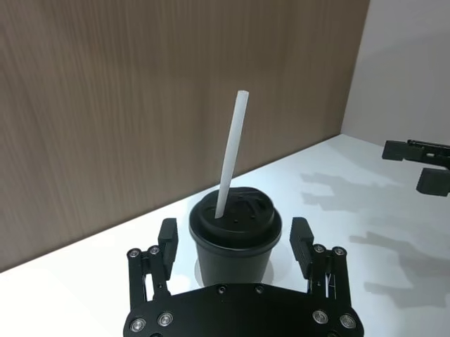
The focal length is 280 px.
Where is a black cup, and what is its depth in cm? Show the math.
Pixel: (235, 242)
Edges: (194, 238), (280, 232)
Size in the image = √((280 - 194)² + (238 - 232)²) = 86 px
True size ≈ 7.9 cm
Depth = focal length × true size / size in the image = 280 × 7.9 / 86 = 25.7 cm
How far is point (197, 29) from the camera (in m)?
0.370
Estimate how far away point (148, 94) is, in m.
0.358
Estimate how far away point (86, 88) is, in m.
0.306
